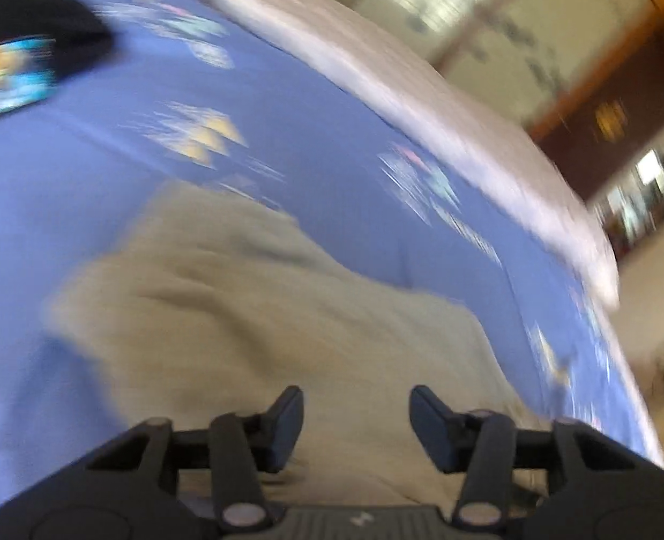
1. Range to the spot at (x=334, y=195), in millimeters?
Maybe 497 millimeters.
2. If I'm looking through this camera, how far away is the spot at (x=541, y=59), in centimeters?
186.4 centimeters.
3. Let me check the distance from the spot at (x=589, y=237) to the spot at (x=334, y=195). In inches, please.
Roughly 36.6 inches in a straight line.
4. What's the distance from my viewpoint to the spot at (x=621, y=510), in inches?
Somewhere near 1.8 inches.
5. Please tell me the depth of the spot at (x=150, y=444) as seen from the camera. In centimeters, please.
7.9 centimeters from the camera.
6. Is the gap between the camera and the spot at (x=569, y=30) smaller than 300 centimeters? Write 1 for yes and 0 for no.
1
